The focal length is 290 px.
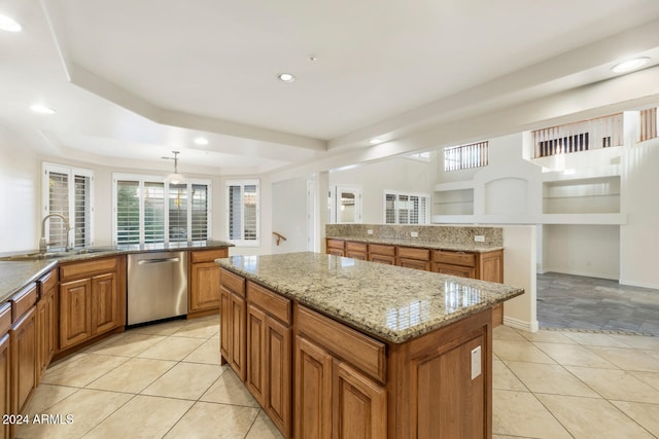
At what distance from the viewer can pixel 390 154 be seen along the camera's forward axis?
12.6 ft

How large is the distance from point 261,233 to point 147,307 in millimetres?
3417

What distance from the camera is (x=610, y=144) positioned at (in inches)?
252

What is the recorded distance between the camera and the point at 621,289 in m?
5.35

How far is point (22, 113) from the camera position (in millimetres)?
2697

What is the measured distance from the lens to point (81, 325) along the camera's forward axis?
2795 mm

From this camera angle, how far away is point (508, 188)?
7.91m

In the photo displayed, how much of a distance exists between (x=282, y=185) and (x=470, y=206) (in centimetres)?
637

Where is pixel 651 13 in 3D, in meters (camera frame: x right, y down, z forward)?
(1.86, -1.19, 1.69)

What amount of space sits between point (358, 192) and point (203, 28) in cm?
605

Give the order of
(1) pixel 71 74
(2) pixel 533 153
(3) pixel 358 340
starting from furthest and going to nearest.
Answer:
(2) pixel 533 153 > (1) pixel 71 74 > (3) pixel 358 340

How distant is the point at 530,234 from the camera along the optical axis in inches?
127

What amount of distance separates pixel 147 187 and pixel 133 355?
4.16m

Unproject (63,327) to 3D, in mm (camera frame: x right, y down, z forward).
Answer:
(-2396, 973, 2623)

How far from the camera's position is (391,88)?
8.75 ft

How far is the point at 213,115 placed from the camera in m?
3.28

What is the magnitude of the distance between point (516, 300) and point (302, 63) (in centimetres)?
334

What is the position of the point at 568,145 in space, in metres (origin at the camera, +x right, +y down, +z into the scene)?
(5.96, -1.85, 7.25)

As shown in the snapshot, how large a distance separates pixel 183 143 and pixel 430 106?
3074 mm

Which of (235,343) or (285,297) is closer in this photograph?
(285,297)

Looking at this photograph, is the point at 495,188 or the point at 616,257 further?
the point at 495,188

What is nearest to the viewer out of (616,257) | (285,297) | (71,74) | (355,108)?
(285,297)

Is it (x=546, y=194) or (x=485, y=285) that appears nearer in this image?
(x=485, y=285)
